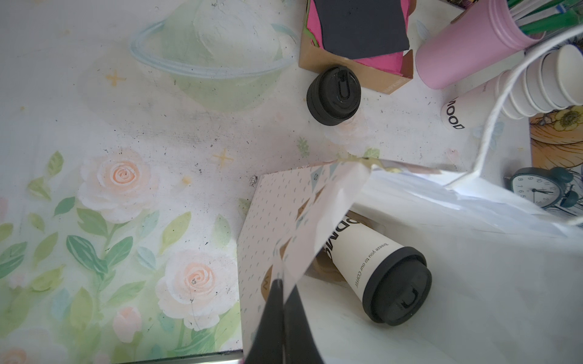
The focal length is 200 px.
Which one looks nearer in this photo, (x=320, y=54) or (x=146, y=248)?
(x=146, y=248)

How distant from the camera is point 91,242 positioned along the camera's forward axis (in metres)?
0.271

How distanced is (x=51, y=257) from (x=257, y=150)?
29.7 centimetres

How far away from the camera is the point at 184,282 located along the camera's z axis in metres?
0.296

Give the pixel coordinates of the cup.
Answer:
[362, 261]

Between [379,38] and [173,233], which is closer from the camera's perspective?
[173,233]

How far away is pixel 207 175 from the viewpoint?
1.045 feet

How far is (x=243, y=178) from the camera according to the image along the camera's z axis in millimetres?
332

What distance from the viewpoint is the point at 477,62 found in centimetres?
38.7

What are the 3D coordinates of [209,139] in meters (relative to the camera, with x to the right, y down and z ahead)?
(-0.119, -0.055, 0.325)

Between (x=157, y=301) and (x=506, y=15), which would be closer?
(x=157, y=301)

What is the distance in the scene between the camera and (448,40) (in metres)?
0.404

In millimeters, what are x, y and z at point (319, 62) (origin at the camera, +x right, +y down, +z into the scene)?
(62, -190, 364)

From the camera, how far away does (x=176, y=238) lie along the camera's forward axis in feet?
0.979

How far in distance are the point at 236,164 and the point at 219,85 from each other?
126 mm

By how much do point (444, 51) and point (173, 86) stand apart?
20.42 inches

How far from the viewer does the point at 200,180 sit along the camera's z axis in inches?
12.39

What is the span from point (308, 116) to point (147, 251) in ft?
1.063
